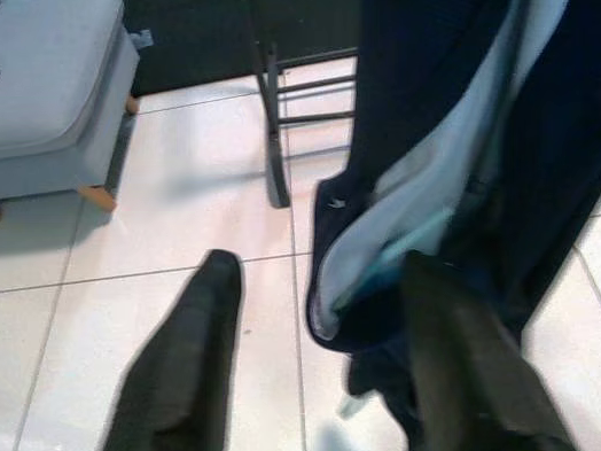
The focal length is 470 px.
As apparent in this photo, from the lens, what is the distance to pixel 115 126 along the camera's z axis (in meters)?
0.991

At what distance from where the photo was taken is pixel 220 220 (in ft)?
3.303

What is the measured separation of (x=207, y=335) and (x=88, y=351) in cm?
93.1

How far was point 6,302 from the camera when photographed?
0.959 m

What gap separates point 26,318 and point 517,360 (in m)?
1.063

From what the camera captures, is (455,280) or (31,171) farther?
(31,171)

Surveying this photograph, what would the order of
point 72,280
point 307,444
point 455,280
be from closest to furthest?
1. point 455,280
2. point 307,444
3. point 72,280

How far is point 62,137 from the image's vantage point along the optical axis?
0.811 m

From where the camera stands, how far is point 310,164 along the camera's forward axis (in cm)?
106.3

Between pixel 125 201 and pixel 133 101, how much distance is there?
0.321 m

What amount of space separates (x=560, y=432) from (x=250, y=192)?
991mm

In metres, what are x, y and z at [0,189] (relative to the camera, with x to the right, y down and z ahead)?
(-0.618, -0.073, 0.921)

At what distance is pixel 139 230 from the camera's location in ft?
3.338

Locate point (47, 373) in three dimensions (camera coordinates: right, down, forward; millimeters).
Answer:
(-483, 282, 870)

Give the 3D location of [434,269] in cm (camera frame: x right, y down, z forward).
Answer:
(2.6, 0.8, 9.1)

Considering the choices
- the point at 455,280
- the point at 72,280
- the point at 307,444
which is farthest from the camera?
the point at 72,280

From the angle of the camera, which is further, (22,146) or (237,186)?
(237,186)

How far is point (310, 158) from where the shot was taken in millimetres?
1074

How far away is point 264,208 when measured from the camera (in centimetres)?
101.1

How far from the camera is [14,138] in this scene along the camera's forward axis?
0.800 m

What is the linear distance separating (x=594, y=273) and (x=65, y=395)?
3.260ft

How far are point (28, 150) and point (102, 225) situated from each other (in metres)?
0.261

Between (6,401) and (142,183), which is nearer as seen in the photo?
(6,401)
